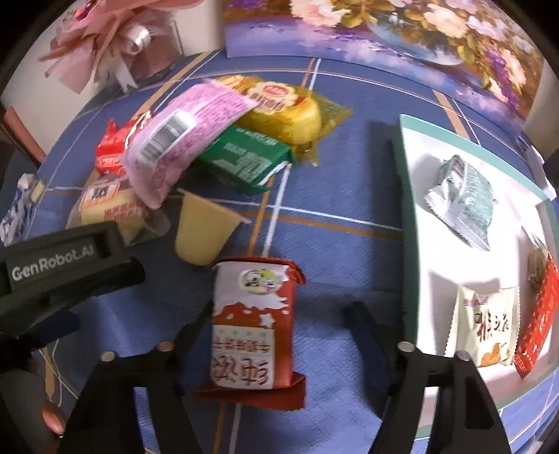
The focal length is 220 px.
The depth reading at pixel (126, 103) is 239 millimetres.
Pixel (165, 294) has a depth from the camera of 125 millimetres.
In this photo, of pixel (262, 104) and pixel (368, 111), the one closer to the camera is pixel (262, 104).
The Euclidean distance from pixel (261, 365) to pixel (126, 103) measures 433 millimetres.
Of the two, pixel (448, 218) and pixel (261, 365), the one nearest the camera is pixel (261, 365).
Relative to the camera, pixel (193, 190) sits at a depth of 152 millimetres.
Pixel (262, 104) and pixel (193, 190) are 84 millimetres apart.
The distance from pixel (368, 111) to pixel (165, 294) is 250 millimetres.
